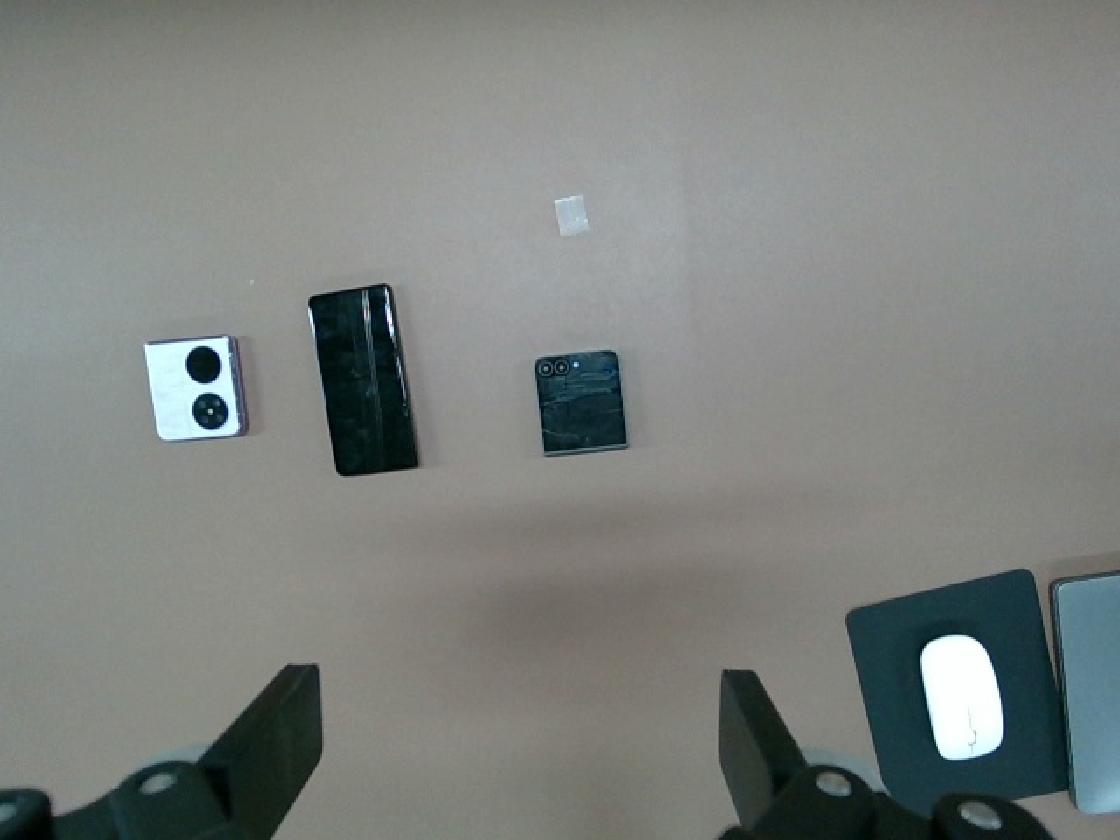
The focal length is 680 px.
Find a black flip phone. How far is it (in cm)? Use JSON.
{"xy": [356, 328], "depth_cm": 57.5}
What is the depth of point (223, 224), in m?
0.576
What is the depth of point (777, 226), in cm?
55.3
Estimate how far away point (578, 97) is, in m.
0.548
